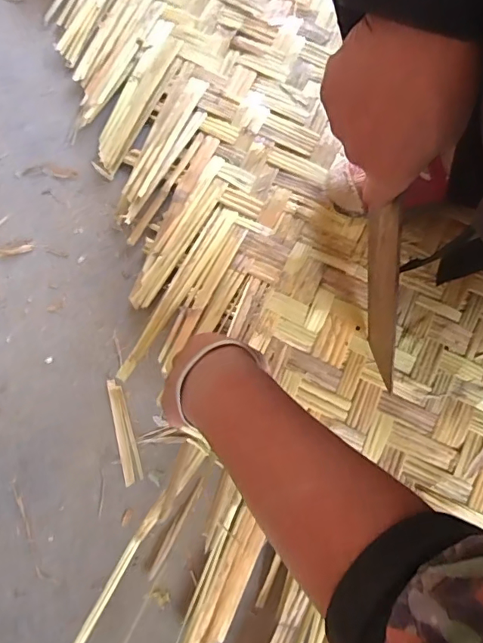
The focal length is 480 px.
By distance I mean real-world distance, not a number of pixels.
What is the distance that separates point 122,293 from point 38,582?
11.65 inches

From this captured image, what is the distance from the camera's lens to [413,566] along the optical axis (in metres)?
0.169

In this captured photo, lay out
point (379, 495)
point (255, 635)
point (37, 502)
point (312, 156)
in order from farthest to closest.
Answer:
point (312, 156) → point (37, 502) → point (255, 635) → point (379, 495)

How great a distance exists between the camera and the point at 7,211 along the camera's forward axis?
557mm

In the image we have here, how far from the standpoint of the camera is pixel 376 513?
195 millimetres

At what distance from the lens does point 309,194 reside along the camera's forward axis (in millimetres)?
533

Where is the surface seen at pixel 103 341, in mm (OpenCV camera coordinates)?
(-145, 22, 519)

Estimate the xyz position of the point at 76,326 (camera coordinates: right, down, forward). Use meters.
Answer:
(-0.174, 0.006, 0.521)

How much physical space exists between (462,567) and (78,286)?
1.541 ft

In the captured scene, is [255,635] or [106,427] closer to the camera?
[255,635]

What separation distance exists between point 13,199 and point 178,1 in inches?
12.06

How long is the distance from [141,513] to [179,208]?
31.9 centimetres

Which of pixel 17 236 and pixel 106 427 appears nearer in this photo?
pixel 106 427

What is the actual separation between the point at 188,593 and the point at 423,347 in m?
0.338

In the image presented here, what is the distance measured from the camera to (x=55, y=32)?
0.600 m

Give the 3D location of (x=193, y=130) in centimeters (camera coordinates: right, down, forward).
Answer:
(-5.3, -21.3, 55.3)

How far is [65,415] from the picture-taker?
1.643ft

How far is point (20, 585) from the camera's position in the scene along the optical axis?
18.03 inches

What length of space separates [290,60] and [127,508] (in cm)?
52.7

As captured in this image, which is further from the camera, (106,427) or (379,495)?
(106,427)

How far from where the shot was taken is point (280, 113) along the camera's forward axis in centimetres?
55.7

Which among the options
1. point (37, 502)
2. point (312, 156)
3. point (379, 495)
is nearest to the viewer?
point (379, 495)

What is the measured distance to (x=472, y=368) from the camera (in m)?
0.473
